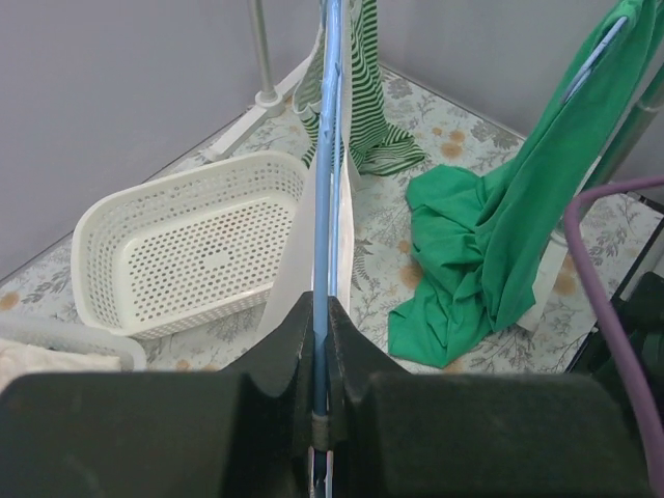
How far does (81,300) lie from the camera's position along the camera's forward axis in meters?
0.520

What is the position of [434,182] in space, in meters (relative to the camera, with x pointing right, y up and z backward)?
(0.184, 0.118, -0.678)

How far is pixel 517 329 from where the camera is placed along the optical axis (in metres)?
0.572

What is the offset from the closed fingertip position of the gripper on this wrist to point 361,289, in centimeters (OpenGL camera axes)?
(5.8, -3.8, -46.2)

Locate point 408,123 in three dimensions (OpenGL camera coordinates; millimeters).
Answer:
(165, 252, -794)

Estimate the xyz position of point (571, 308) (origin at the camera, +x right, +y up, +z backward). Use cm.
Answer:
(35.9, -8.1, -58.5)

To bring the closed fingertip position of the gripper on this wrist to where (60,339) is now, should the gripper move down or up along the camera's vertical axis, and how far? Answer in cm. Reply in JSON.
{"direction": "down", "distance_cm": 8.7}

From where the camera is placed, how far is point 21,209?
2.038 ft

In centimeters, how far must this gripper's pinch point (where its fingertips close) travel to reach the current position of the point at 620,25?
26.9

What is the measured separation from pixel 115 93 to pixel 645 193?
905 mm

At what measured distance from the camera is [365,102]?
0.490 meters

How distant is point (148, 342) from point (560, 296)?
604 millimetres

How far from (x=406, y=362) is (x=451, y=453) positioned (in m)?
0.551

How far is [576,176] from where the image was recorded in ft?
1.158

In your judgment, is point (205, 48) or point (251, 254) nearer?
point (251, 254)

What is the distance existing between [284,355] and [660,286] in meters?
0.656

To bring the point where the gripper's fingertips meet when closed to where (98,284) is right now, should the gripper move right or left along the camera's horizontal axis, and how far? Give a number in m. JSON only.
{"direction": "left", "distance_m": 0.319}

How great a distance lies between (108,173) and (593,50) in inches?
27.61

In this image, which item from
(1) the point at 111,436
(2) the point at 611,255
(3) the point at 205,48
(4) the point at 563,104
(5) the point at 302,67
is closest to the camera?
(1) the point at 111,436

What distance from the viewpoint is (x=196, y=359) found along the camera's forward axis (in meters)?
0.564

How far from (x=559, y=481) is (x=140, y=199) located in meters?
0.682

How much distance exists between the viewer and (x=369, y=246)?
65.1cm

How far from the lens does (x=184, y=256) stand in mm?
647

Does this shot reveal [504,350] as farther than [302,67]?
No

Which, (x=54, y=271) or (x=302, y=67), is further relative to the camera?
(x=302, y=67)

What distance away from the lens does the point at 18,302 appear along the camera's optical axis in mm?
623

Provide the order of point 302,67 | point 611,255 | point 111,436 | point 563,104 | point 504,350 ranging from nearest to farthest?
point 111,436 < point 563,104 < point 504,350 < point 611,255 < point 302,67
